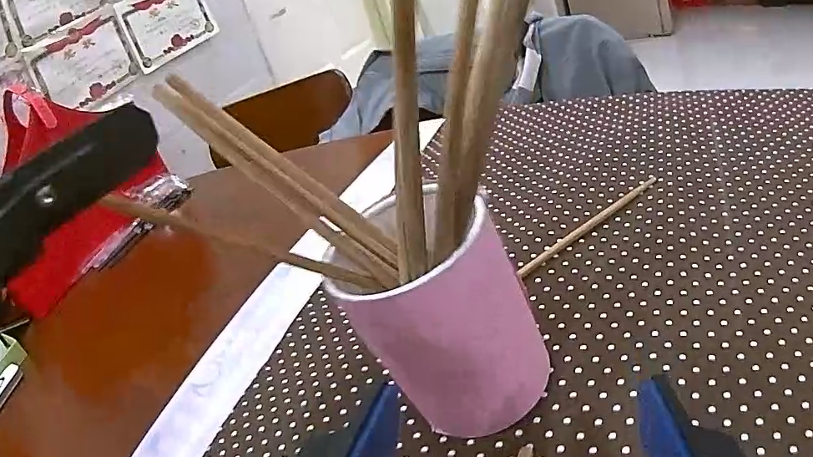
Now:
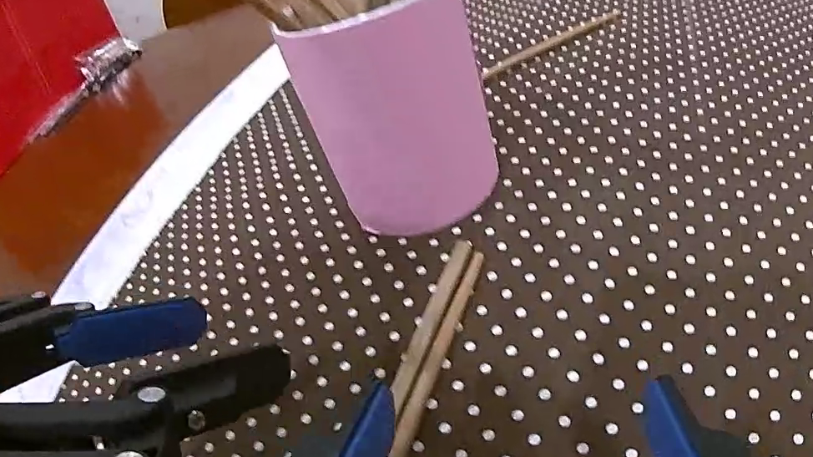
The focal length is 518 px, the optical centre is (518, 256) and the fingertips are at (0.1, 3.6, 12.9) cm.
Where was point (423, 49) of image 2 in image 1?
[466, 298]
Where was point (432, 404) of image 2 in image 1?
out of view
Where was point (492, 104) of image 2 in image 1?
[543, 297]
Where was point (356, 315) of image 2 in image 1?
out of view
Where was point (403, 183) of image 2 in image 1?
[465, 397]
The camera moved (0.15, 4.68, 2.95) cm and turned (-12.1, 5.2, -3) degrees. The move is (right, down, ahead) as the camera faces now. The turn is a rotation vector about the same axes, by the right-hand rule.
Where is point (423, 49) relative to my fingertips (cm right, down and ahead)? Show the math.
Match in image 1: (466, 298)
Lens distortion: too large to triangulate
Depth ≈ 18.0 cm
Right of the camera ≈ -3.5 cm
Down from the camera ≈ -7.7 cm
From the fingertips = (right, down, depth) − fingertips = (-3.5, -7.7, 18.0) − (0.1, 3.6, 12.9) = (-3.6, -11.3, 5.1) cm
Is that point where the fingertips would close? no
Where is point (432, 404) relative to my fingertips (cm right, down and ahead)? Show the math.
Match in image 1: out of view, so can't triangulate
Depth ≈ 18.3 cm
Right of the camera ≈ -3.2 cm
Down from the camera ≈ 5.4 cm
From the fingertips = (right, down, depth) − fingertips = (-3.2, 5.4, 18.3) − (0.1, 3.6, 12.9) = (-3.3, 1.8, 5.4) cm
Is that point where the fingertips would close? no
